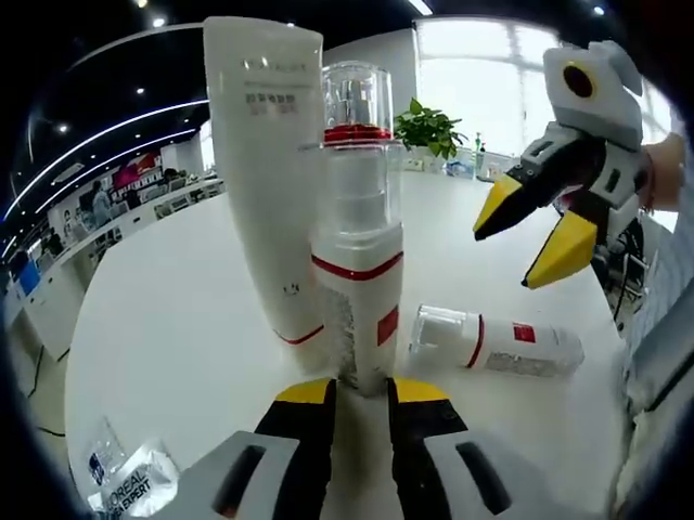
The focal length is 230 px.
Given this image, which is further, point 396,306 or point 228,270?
point 228,270

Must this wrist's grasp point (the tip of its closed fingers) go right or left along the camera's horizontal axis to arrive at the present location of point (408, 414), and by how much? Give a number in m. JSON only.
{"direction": "right", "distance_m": 0.021}

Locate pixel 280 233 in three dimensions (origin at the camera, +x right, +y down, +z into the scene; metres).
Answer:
(-0.029, -0.015, 0.083)

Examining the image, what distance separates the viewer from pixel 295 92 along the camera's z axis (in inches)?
2.64

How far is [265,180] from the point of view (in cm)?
7.2

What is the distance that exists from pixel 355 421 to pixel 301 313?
0.064 meters

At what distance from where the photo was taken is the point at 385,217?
0.070 m

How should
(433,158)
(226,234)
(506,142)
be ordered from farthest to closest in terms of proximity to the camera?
1. (506,142)
2. (433,158)
3. (226,234)

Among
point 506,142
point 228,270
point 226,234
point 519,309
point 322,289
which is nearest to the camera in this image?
point 322,289

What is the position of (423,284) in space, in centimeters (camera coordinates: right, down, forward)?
(6.1, 1.0, 20.6)

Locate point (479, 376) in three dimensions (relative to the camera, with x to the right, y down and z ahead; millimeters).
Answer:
(77, 65, 119)

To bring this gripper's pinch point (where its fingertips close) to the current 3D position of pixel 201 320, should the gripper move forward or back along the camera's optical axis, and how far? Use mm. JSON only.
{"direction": "forward", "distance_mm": 45}

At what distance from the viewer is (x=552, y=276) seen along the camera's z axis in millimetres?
83

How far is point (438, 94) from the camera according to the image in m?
1.766

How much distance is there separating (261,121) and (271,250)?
5.0 centimetres

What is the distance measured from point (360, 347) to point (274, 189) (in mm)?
70

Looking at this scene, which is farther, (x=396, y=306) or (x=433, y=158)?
(x=433, y=158)

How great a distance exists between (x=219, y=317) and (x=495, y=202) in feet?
0.753

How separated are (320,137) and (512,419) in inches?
6.98

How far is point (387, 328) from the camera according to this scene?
89mm

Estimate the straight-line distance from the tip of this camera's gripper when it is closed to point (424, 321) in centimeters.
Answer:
5.0

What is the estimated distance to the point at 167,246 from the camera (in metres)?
0.343

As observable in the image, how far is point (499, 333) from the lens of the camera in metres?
0.111

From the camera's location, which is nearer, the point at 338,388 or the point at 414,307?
the point at 338,388

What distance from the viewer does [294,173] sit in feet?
0.258

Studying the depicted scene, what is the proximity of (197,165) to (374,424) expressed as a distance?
5565mm

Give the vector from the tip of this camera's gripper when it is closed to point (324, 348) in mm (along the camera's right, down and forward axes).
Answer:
(-16, -8, 1)
